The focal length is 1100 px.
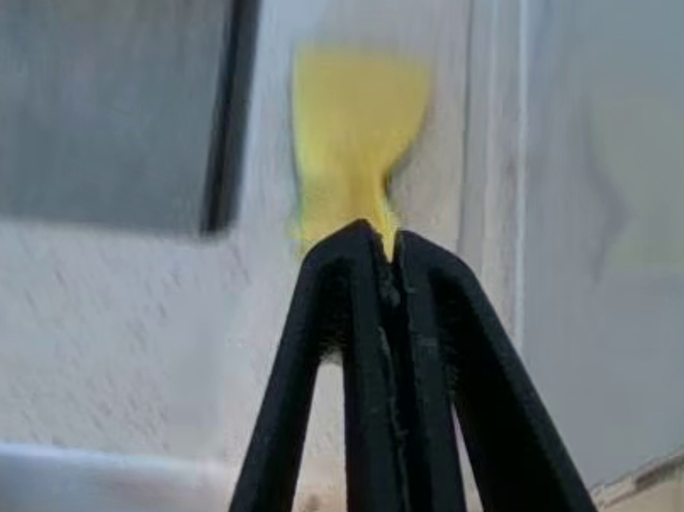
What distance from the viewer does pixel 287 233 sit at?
1.608 ft

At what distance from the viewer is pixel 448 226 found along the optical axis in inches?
20.10

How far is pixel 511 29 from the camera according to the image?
1.734 feet

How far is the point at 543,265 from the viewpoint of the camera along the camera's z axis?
0.430 m

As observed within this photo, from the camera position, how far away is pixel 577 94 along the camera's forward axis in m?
0.427

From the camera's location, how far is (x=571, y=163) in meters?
0.423

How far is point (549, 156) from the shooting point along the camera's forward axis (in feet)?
1.495
